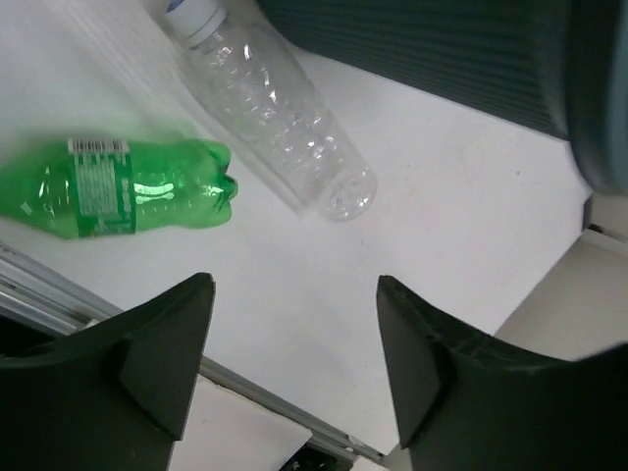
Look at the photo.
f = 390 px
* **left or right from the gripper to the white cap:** Left.
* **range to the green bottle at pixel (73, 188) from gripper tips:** 15.4cm.
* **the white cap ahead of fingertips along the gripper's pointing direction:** 19.4cm.
